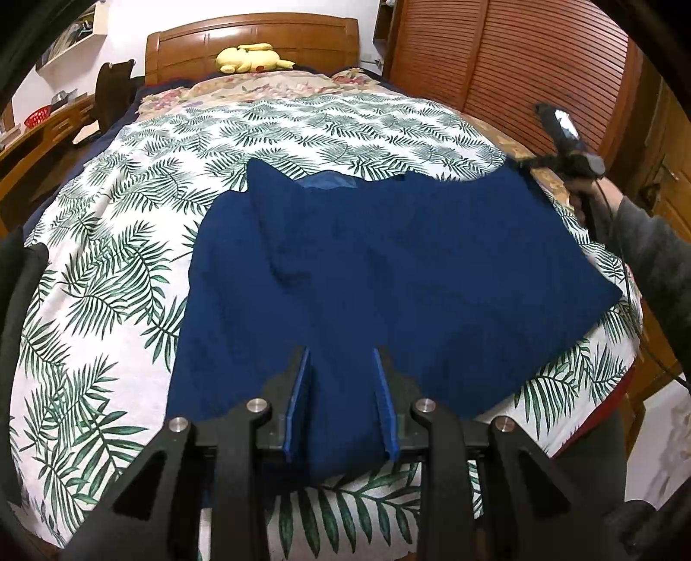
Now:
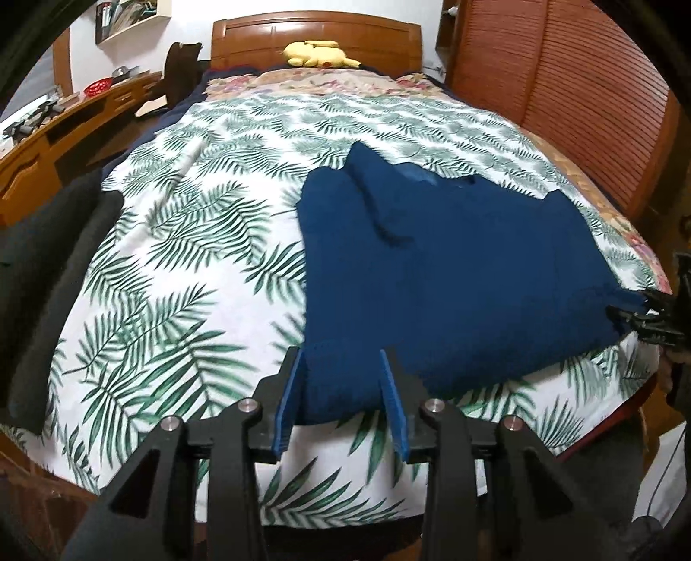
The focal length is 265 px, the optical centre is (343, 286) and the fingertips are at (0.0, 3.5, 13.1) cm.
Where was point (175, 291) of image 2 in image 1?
[87, 364]
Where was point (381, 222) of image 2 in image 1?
[273, 256]
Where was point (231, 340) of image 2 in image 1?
[132, 421]
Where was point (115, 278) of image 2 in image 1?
[41, 348]
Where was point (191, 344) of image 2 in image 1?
[100, 426]
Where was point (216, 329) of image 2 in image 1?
[118, 410]
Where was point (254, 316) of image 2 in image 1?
[154, 389]
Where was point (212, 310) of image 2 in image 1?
[113, 387]
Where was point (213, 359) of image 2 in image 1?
[119, 443]
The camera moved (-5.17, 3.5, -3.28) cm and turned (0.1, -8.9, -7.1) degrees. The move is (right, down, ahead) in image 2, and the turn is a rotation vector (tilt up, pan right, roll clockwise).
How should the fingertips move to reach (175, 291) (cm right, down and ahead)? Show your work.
Same point in image 1: (87, 364)
Lens distortion: too large to triangulate
Estimated depth ~ 20.3 cm
Right of the camera ~ -15.0 cm
Down from the camera ~ 0.5 cm
From the fingertips = (right, down, depth) - fingertips = (-15.0, 0.5, 20.3) - (0.0, 3.5, 13.1) = (-15.0, -3.0, 7.2) cm
Between the fingers? no
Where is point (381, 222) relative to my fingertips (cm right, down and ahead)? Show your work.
Same point in image 1: (273, 256)
Lens distortion: small
Corrected for the turn = (273, 256) rotated by (-0.1, 8.9, 7.1) degrees = (320, 252)
Disparity in x = 320 - 381 = -61 px
Pixels from centre = 320 - 343 = -23 px
Depth = (focal length * move right - pixels from centre * move ahead) / disparity = (265 * (-5.17) - (-23) * (-3.28)) / (-61) = (-1370.05 - 75.44) / (-61) = -1445.49 / (-61) = 23.7 cm
Right of the camera ~ 3.6 cm
Down from the camera ~ -5.9 cm
From the fingertips = (right, down, depth) - fingertips = (3.6, -5.9, 23.7) - (0.0, 3.5, 13.1) = (3.6, -9.4, 10.6) cm
Between the fingers? no
